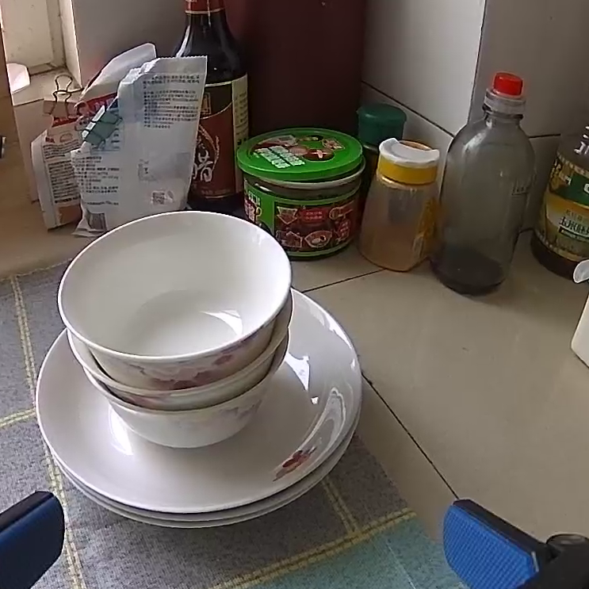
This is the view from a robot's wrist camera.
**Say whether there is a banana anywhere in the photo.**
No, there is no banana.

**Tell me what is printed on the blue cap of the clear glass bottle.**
The glass bottle's cap is red, not blue.

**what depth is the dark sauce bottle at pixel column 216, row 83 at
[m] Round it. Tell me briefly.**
Close to 0.44 metres.

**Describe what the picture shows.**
White bowls with a floral pattern are stacked on white plates on a grey patterned cloth, with bottles, jars and clipped packets along the back of a tiled counter and blue gripper tips at the bottom edge.

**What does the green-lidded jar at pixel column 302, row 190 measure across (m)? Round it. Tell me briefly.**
About 0.09 metres, judging by the image.

